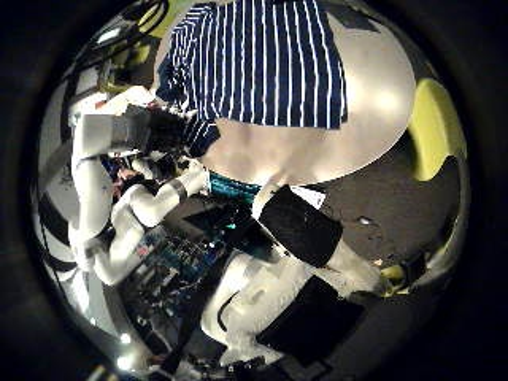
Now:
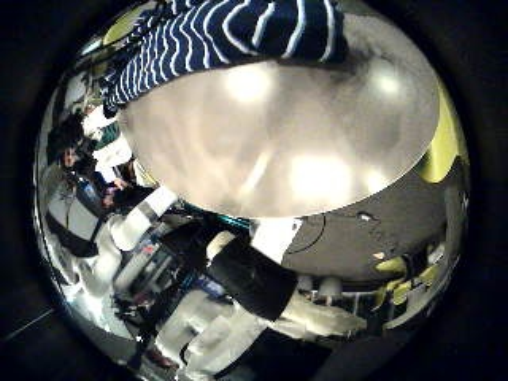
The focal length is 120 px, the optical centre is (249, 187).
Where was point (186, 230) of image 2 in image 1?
[211, 214]
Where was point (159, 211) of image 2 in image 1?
[189, 191]
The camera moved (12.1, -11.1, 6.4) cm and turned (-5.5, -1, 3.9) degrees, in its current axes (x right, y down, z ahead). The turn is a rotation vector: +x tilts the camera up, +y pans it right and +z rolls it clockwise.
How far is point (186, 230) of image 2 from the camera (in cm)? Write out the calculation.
In image 1: (211, 214)
Lens distortion: too large to triangulate
Depth by eye ≈ 48.5 cm
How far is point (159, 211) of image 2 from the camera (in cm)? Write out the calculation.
In image 1: (189, 191)
Lens distortion: too large to triangulate
Depth by eye ≈ 40.4 cm
